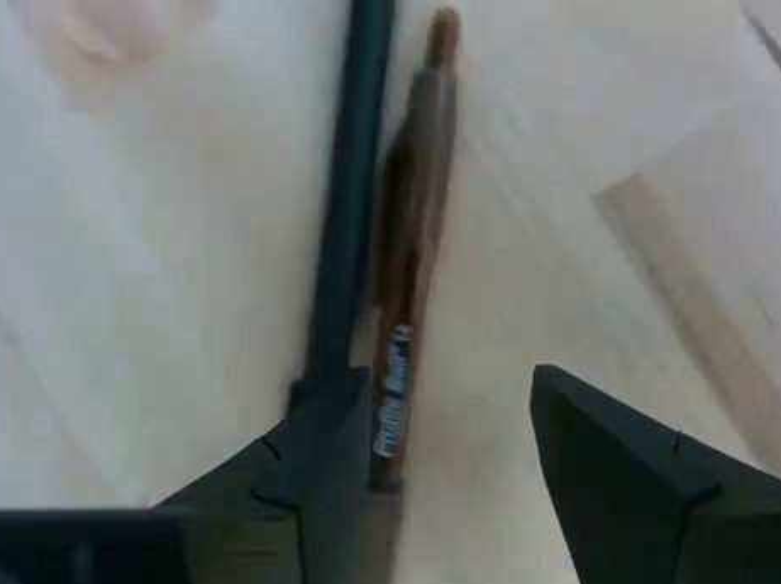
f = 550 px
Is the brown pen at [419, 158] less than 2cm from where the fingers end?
no
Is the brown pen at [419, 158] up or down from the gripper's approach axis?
up
